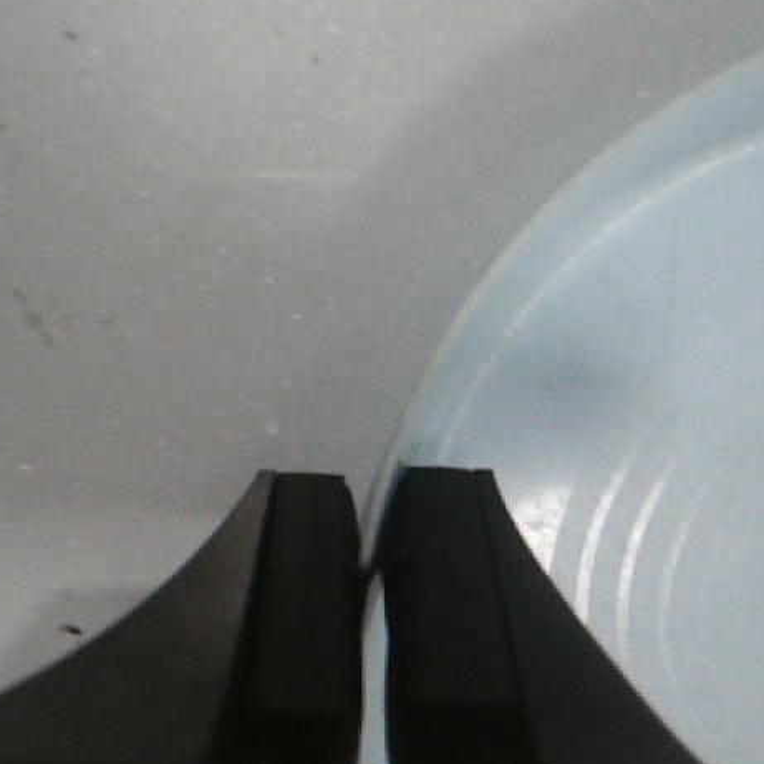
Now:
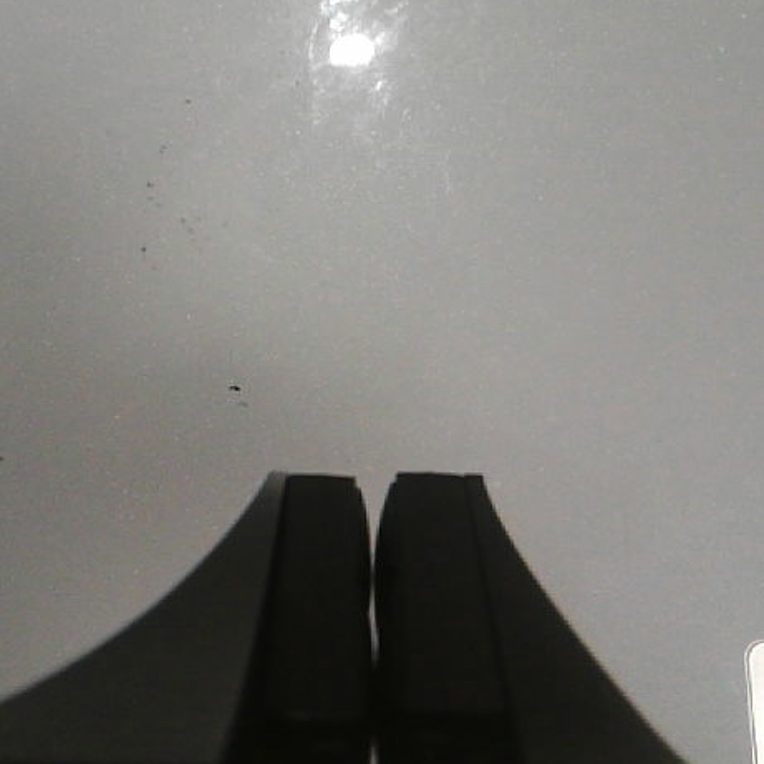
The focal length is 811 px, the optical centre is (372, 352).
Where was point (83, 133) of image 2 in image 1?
out of view
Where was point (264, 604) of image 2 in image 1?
on the gripper
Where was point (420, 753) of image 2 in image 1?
on the gripper
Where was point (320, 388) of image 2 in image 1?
hidden
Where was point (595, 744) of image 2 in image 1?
on the gripper
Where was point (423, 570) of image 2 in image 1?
on the gripper
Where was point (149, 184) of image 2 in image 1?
out of view
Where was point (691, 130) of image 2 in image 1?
out of view
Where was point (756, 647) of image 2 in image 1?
out of view
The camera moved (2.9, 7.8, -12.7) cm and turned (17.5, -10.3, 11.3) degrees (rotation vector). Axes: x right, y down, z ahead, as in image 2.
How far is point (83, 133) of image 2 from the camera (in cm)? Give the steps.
Match in image 1: out of view, so can't triangulate
Depth by eye ≈ 26.2 cm
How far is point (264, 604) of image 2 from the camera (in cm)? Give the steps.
Match in image 1: it moves with the camera, so can't triangulate
Depth by eye ≈ 8.3 cm
